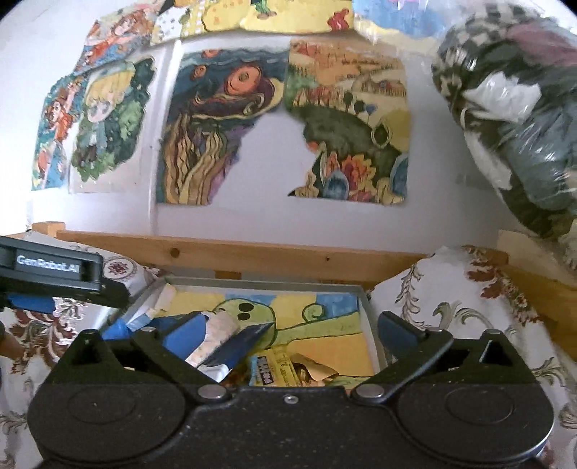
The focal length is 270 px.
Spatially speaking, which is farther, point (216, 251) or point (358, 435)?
point (216, 251)

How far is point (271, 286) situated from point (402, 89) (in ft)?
1.61

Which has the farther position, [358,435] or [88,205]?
[88,205]

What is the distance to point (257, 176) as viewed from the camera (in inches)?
20.51

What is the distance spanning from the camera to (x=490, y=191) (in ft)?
1.62

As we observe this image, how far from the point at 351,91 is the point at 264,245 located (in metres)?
0.36

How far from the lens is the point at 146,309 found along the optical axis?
386mm

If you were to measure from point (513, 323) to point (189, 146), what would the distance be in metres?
0.63

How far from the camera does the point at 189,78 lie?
0.49 metres

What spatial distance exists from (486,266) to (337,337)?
23.6cm

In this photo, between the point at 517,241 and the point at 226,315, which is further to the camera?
the point at 517,241

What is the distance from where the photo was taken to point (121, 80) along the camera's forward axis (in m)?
0.49

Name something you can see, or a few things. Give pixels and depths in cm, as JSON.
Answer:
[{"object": "torn tan scrap", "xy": [313, 368], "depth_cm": 27.9}, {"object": "yellow bar wrapper", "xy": [277, 369], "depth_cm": 26.9}, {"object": "pine rail", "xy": [252, 256], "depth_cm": 47.5}]

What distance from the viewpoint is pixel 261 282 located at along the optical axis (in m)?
0.45

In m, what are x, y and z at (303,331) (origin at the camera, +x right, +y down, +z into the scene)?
(0.016, 0.118, 0.376)

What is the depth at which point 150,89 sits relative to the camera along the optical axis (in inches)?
19.54

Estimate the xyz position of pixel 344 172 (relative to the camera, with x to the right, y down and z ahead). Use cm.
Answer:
(10.4, -15.1, 51.4)

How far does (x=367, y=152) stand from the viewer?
1.650 feet
